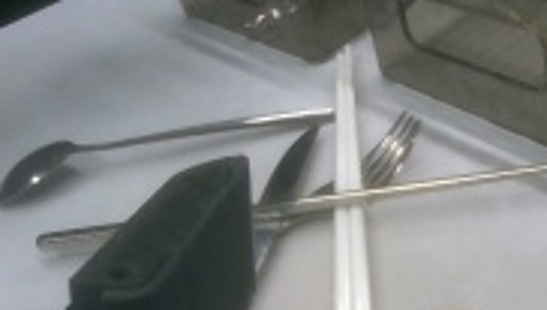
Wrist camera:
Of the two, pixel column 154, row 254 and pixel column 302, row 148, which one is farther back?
Pixel column 302, row 148.
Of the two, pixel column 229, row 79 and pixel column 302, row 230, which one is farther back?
Pixel column 229, row 79.
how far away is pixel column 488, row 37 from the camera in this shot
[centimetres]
27.7 centimetres.
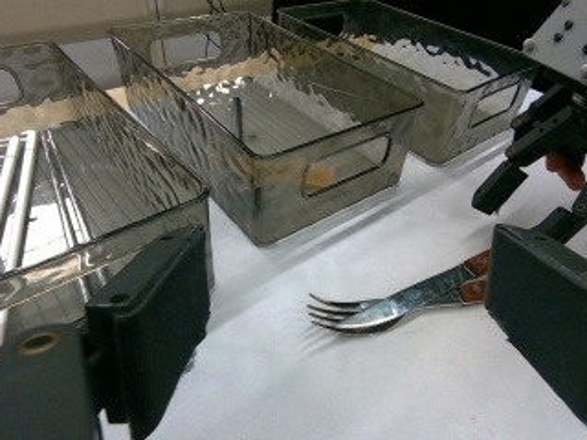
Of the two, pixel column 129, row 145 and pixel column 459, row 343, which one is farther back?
Pixel column 129, row 145.
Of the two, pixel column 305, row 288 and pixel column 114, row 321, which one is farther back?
Pixel column 305, row 288.
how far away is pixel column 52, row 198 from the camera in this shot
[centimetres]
30.7 centimetres.
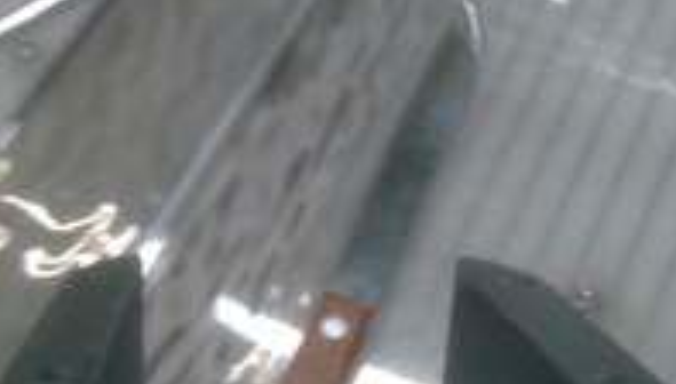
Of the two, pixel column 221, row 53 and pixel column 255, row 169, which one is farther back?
Pixel column 221, row 53.
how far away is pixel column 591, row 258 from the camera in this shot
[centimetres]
20.7 centimetres.
